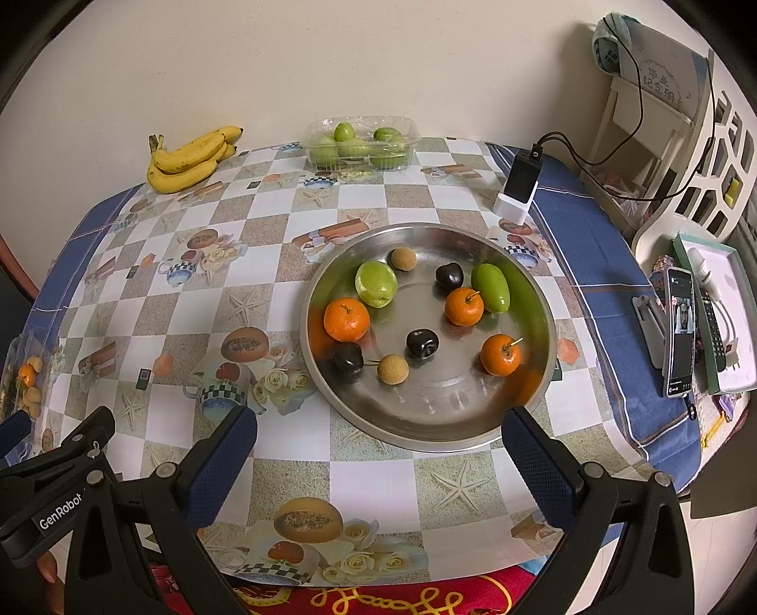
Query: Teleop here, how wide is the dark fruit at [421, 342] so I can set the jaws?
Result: 2.8 cm
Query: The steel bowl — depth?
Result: 23.9 cm
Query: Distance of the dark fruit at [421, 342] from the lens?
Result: 24.6 cm
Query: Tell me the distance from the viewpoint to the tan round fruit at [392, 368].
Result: 23.7 cm
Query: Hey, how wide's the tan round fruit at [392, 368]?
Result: 2.6 cm
